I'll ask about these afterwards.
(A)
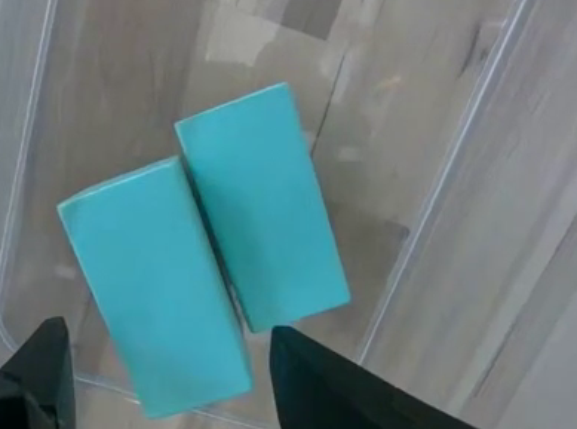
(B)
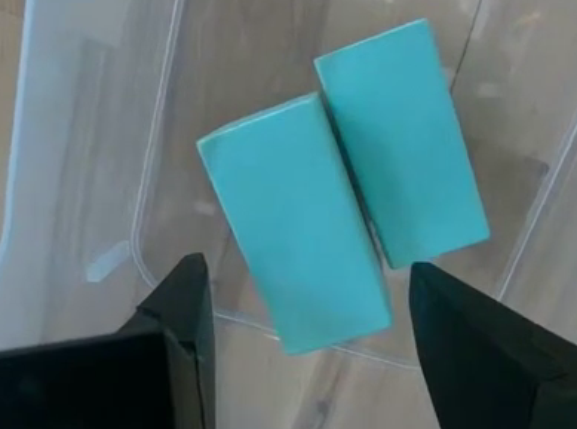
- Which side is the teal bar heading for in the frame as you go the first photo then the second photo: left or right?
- right
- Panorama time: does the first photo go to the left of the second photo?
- no
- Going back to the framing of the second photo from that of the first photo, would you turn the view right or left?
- left
